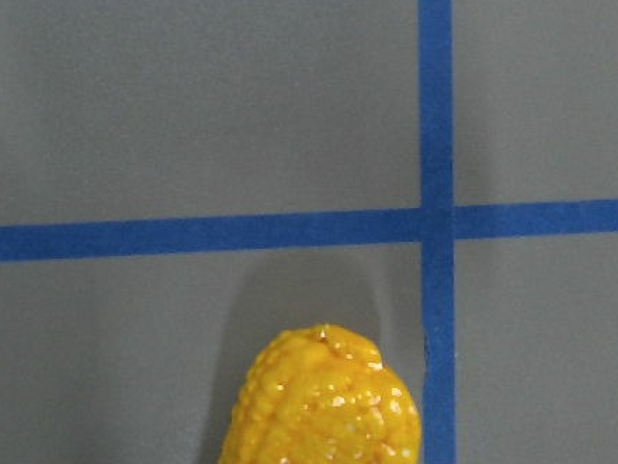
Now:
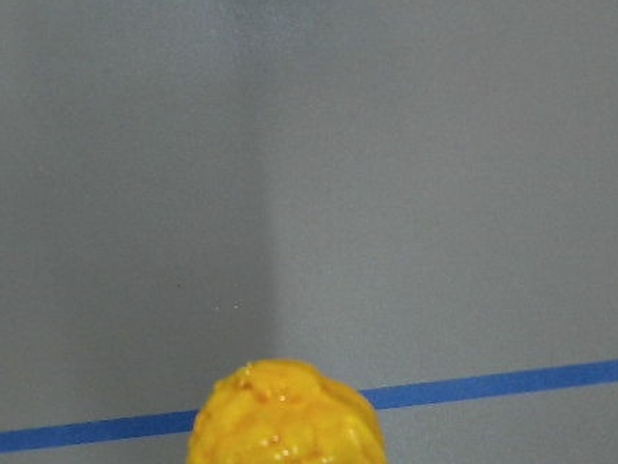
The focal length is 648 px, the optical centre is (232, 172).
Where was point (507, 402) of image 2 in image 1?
[152, 270]
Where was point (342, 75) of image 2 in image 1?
out of view
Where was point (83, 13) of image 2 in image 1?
out of view
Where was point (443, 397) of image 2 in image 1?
[50, 254]
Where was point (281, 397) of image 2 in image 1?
moved
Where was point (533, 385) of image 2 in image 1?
[193, 246]
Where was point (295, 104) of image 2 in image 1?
out of view
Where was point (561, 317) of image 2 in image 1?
[245, 141]
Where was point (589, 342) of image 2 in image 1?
[284, 184]
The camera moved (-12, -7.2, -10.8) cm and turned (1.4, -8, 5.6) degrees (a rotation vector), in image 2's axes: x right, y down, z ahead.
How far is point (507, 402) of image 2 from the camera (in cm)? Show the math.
Same point in image 1: (152, 270)
Lens distortion: small
With the camera's turn undone = (152, 270) rotated by (-1.4, 8, -5.6) degrees = (253, 289)
Disparity in x = 253 − 507 = -254 px
Pixels from centre = 253 − 232 = 21 px
Depth = (focal length × move right − pixels from centre × move ahead) ÷ disparity = (648 × (-12) − 21 × (-10.8)) ÷ (-254) = (-7776 − (-226.8)) ÷ (-254) = -7549.2 ÷ (-254) = 29.7 cm
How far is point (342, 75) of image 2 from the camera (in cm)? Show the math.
Same point in image 1: out of view, so can't triangulate
Depth ≈ 29.5 cm
